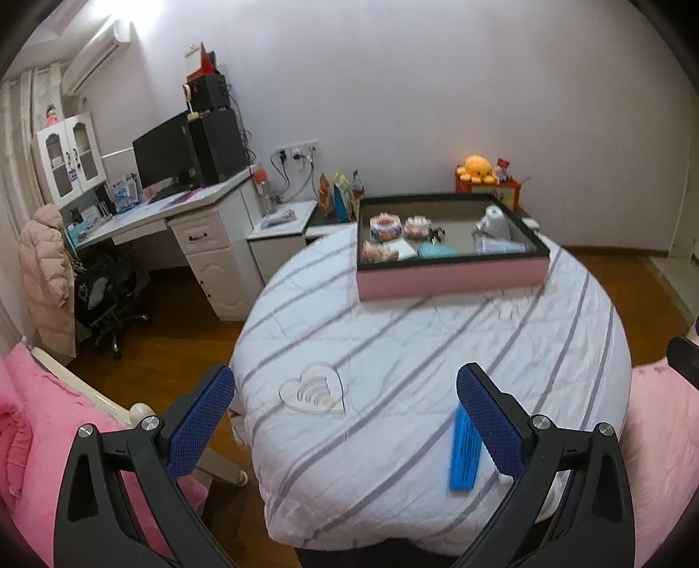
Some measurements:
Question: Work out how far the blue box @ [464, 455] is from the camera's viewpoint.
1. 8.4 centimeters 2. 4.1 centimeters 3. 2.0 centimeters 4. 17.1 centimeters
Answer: 4

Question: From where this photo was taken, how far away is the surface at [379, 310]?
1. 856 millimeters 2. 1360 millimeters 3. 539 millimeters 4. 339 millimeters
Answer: 4

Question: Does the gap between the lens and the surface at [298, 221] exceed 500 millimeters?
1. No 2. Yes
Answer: 2

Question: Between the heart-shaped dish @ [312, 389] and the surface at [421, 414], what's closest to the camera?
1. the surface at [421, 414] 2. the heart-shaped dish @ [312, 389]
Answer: 1

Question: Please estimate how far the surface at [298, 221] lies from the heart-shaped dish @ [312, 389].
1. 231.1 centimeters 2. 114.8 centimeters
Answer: 2

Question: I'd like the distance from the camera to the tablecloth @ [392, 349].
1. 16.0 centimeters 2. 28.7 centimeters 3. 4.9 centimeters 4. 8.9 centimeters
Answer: 2

